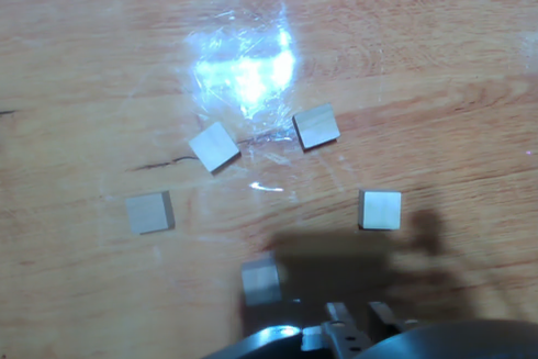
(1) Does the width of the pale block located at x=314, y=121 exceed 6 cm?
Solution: no
